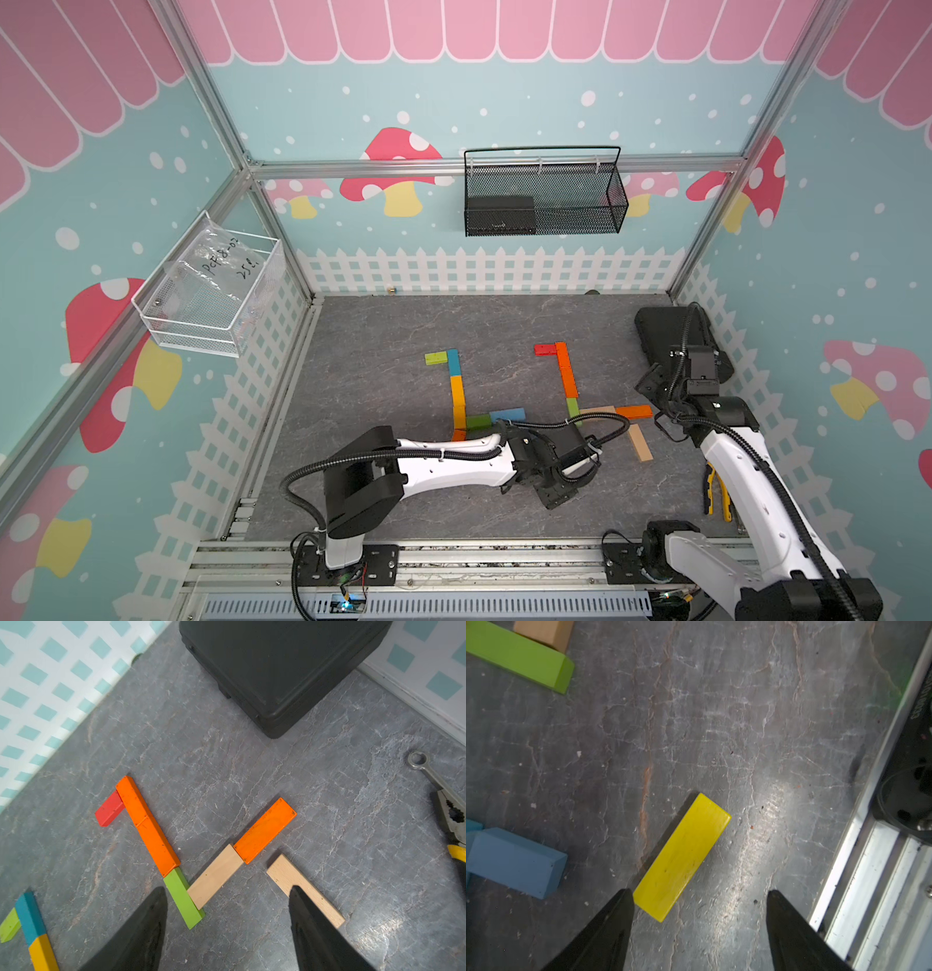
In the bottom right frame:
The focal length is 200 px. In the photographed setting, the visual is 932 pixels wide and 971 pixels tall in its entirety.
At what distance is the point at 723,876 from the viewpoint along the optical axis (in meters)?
0.156

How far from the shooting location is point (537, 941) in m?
0.157

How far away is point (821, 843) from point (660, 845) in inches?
5.04

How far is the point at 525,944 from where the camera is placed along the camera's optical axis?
15.7 centimetres

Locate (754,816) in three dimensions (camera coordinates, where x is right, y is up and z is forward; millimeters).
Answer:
(44, -15, 155)

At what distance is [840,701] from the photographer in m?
0.153

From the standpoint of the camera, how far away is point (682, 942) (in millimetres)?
158

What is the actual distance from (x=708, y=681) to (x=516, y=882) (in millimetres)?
198

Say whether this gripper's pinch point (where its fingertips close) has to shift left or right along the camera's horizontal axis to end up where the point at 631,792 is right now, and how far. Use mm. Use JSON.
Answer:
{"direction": "left", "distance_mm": 53}

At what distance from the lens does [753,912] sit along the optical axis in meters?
0.158

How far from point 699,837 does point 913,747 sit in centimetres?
17.1

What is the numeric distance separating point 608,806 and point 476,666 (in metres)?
0.145

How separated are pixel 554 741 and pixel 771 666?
0.180 meters

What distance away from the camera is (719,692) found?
15.2 cm

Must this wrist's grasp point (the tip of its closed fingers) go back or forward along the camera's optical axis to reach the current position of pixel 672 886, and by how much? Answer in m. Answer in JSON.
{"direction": "forward", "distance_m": 0.045}

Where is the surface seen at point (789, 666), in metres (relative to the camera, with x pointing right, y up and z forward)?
(0.072, 0.096, 0.152)

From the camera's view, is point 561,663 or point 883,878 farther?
point 883,878

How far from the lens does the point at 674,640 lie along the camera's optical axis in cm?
15.0

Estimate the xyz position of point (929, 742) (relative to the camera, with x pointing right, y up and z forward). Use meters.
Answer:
(0.171, 0.037, 0.145)

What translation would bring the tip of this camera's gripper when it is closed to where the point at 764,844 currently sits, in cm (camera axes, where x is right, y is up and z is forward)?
(5.2, 1.2, 5.9)

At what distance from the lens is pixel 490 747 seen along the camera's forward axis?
0.151 metres

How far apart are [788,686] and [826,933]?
0.614 feet

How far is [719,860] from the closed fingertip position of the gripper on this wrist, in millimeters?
61
